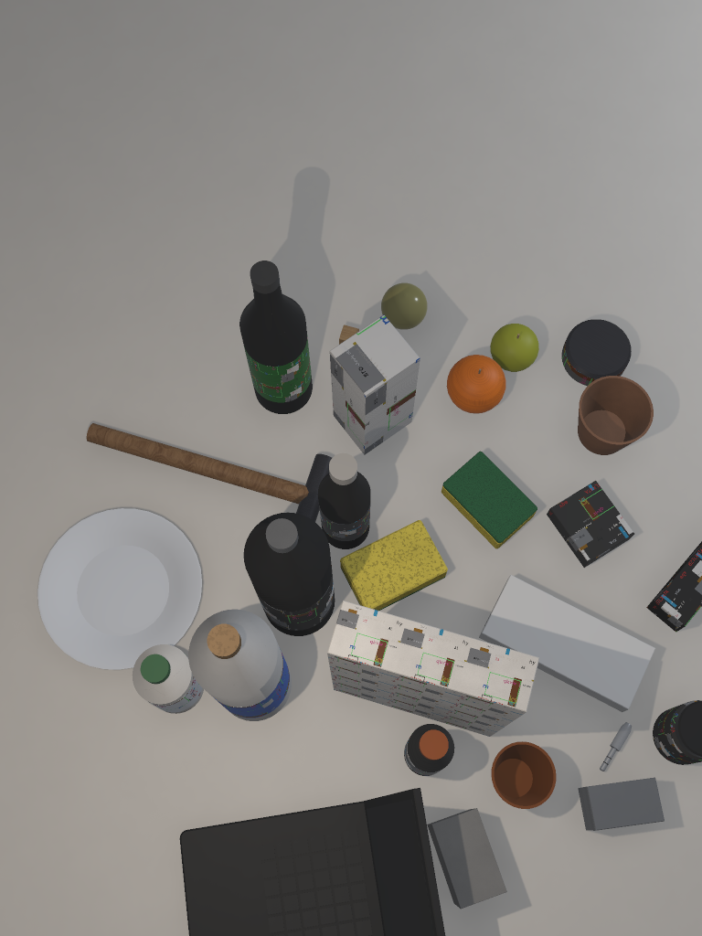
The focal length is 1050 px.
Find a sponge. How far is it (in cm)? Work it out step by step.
Pixel: (488, 499)
Endpoints: (459, 469), (518, 530)
Size in pixels = √((518 - 459)² + (530 - 469)²) = 85 px
True size ≈ 10.4 cm
Depth = focal length · true size / size in pixels = 1050 · 10.4 / 85 = 128.5 cm
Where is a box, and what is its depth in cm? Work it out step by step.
Pixel: (569, 643)
Endpoints: (494, 606), (640, 681)
Size in pixels = √((640 - 494)² + (681 - 606)²) = 164 px
True size ≈ 18.7 cm
Depth = focal length · true size / size in pixels = 1050 · 18.7 / 164 = 119.7 cm
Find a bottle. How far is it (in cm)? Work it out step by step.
Pixel: (429, 749)
Endpoints: (412, 733), (444, 766)
Size in pixels = √((444 - 412)² + (766 - 733)²) = 46 px
True size ≈ 4.7 cm
Depth = focal length · true size / size in pixels = 1050 · 4.7 / 46 = 107.3 cm
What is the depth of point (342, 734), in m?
1.236
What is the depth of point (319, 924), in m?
1.159
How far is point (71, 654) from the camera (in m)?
1.247
